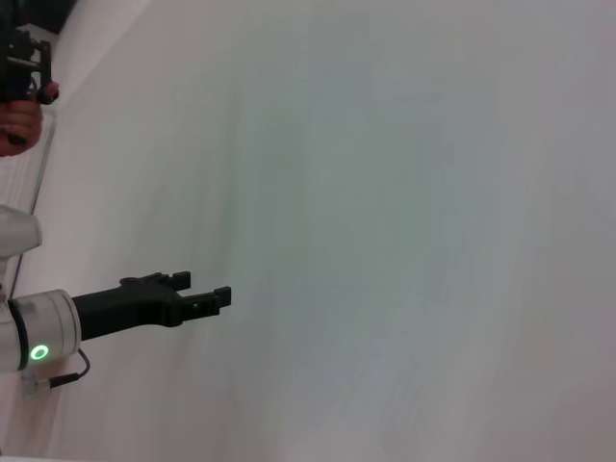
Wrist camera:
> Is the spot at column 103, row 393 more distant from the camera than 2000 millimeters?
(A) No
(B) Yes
A
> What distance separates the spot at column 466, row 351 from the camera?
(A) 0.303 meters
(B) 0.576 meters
B
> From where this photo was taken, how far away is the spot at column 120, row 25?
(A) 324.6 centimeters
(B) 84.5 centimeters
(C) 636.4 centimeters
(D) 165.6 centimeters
D
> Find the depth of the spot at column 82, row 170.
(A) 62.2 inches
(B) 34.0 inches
A
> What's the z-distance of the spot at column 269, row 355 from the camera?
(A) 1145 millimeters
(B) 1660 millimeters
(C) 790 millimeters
C
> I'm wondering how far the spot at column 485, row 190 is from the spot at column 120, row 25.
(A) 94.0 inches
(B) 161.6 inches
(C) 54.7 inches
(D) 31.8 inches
C
